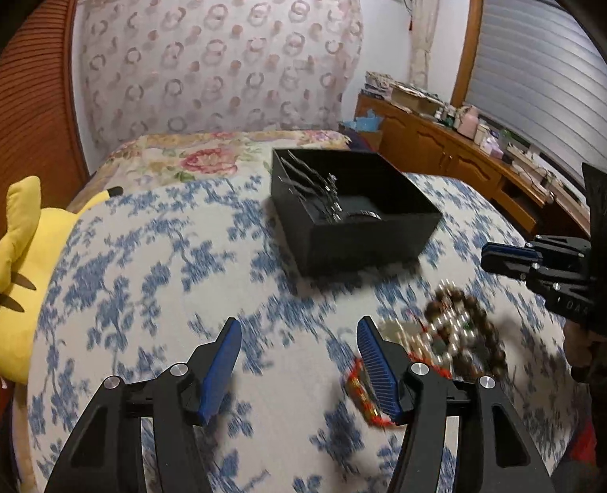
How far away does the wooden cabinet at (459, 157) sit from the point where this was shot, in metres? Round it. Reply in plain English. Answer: It's roughly 1.19 m from the lens.
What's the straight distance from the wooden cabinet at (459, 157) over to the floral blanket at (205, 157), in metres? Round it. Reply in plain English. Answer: About 1.40 m, straight-line.
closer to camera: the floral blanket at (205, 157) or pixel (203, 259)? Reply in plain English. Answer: The nearer one is pixel (203, 259).
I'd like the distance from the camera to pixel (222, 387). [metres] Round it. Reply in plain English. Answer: I'd estimate 0.08 m.
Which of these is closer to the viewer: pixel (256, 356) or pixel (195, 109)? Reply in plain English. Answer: Pixel (256, 356) is closest.
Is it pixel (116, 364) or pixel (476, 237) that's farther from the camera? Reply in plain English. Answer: Farther: pixel (476, 237)
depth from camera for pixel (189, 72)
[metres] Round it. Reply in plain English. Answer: Estimated at 1.35 m.
